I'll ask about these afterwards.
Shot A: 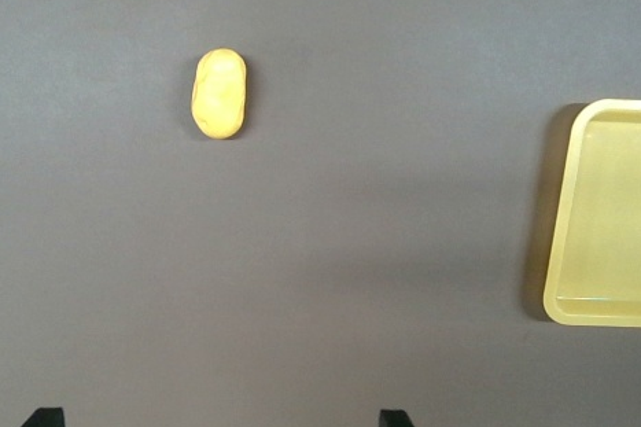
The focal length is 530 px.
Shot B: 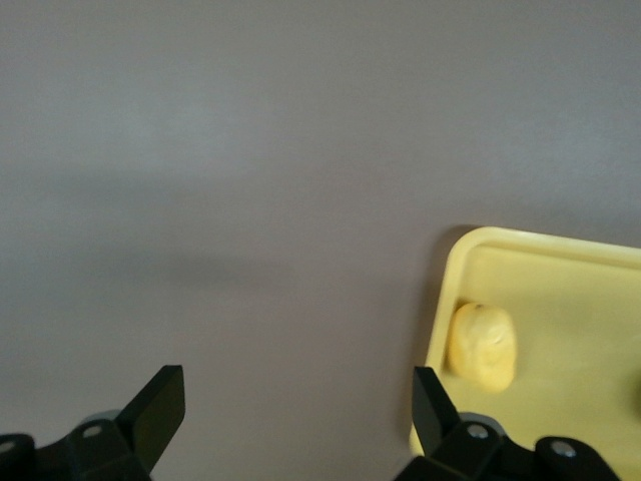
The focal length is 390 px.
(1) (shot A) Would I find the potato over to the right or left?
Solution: left
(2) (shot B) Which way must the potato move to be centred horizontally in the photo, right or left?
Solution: left
